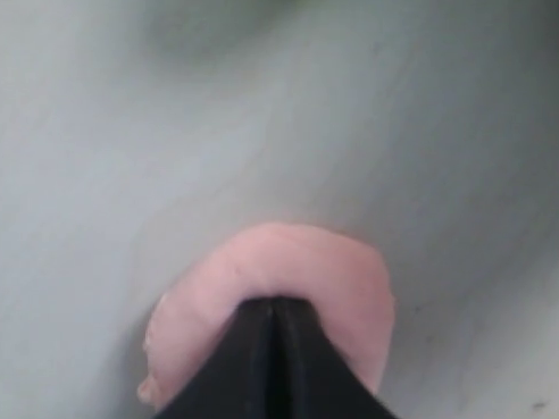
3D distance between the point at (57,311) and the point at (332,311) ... 4.9 cm.
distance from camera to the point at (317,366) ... 8.8 cm.
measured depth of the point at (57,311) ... 9.8 cm.
